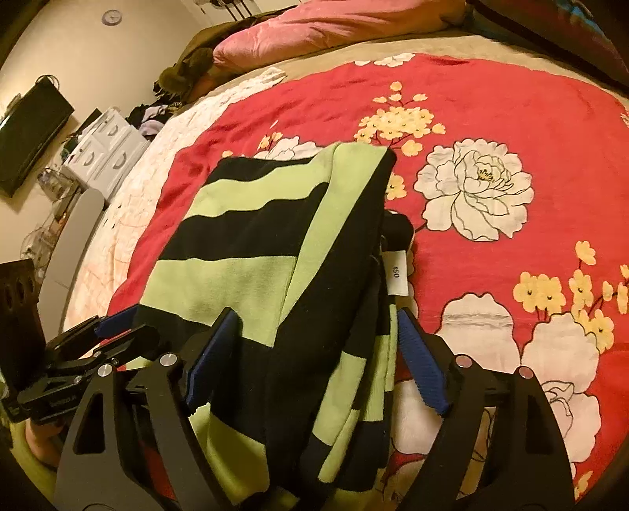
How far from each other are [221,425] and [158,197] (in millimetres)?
457

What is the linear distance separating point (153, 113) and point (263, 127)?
1650mm

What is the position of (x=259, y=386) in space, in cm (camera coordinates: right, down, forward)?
(-2.2, 5.6, 8.7)

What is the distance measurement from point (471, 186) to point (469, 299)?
0.093m

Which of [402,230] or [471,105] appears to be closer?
[402,230]

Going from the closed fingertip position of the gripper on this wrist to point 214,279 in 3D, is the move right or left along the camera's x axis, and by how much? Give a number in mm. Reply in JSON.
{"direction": "left", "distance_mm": 56}

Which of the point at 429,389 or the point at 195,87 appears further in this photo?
the point at 195,87

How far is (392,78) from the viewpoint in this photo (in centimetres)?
26.6

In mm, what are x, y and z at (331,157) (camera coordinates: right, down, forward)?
(9, -49, 119)

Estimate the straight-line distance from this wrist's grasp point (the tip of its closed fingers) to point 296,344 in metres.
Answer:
0.042

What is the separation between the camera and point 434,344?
0.258ft

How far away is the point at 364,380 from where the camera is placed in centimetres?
8.9

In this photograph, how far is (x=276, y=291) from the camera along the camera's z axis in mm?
100

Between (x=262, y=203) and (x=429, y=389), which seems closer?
(x=429, y=389)

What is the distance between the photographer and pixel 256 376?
0.090m

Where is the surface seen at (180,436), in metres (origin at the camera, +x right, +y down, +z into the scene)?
(-0.033, 0.046, 0.040)

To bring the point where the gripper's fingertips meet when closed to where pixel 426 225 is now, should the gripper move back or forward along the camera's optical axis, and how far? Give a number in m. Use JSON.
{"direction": "forward", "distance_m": 0.034}

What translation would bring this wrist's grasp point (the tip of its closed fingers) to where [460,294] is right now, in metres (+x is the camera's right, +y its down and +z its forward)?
(0.090, -0.010, 0.001)

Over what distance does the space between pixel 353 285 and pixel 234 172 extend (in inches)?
6.15

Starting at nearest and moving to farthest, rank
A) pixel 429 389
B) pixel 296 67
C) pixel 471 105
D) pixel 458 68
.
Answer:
pixel 429 389, pixel 471 105, pixel 458 68, pixel 296 67

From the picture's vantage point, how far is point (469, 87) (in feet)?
0.676

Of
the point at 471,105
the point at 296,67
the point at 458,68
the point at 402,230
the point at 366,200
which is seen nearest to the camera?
the point at 366,200

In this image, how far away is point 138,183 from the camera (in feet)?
1.705

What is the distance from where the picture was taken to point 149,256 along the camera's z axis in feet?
0.952

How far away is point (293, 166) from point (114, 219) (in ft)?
2.104

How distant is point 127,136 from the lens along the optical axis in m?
1.143

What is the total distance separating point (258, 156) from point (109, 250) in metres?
0.439
